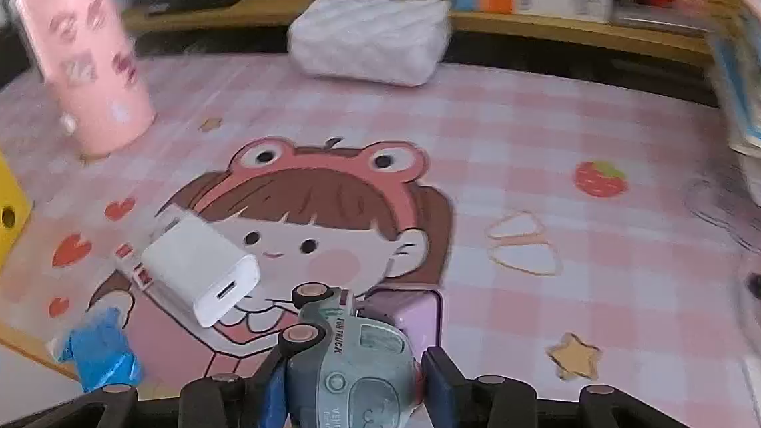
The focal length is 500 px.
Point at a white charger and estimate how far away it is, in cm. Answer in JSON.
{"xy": [193, 263], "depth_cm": 24.4}
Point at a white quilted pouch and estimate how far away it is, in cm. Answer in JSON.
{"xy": [390, 34], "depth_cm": 35.9}
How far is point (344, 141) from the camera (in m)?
0.350
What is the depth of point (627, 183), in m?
0.287
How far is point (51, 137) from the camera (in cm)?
43.1
